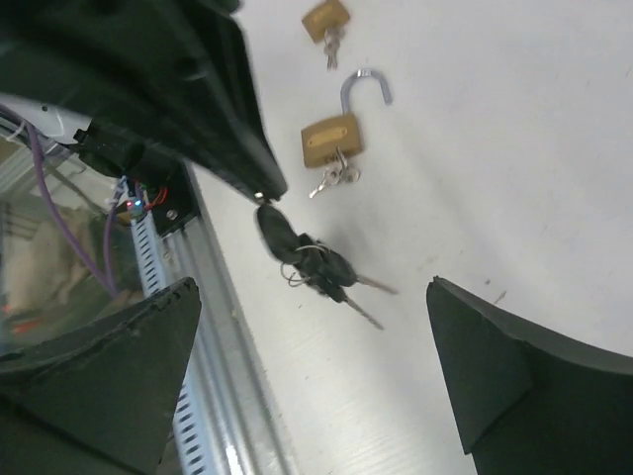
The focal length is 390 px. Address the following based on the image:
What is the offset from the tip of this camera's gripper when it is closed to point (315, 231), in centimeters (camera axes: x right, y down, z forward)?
(-0.2, -2.8, 27.3)

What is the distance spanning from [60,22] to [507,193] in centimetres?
34.9

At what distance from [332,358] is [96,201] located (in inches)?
28.02

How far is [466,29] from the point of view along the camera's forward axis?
42.4 cm

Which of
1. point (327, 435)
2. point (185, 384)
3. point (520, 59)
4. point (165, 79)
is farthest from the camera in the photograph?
point (185, 384)

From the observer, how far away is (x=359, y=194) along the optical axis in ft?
1.357

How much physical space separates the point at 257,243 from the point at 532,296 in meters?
0.285

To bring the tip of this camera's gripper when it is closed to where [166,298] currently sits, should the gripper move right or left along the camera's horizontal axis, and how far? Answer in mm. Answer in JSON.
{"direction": "left", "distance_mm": 45}

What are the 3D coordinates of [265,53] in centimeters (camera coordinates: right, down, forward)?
(-7.6, -26.8, 55.2)

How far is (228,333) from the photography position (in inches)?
16.97

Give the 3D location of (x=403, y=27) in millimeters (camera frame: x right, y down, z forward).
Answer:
(103, -258, 463)

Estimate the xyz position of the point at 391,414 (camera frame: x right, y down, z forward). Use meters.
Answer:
(0.063, 0.151, 0.332)

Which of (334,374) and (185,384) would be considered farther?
(185,384)

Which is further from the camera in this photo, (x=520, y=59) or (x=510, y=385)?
(x=520, y=59)

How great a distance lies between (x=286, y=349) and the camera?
1.288ft

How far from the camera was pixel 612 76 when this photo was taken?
0.344 m

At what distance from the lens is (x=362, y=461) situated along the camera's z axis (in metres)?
0.330

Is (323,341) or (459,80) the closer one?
(323,341)

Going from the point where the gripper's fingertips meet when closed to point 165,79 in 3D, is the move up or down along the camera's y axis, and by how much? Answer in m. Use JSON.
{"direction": "up", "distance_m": 0.068}

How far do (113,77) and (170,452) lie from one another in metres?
0.421

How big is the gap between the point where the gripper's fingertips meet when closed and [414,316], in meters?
0.226

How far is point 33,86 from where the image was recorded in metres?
0.104

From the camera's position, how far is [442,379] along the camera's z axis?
32.4 centimetres

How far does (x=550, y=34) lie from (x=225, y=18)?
0.373 metres

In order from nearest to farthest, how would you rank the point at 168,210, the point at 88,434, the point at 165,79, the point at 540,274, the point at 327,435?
the point at 88,434
the point at 165,79
the point at 540,274
the point at 327,435
the point at 168,210

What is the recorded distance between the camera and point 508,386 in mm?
88

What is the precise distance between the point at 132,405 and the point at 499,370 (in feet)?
0.296
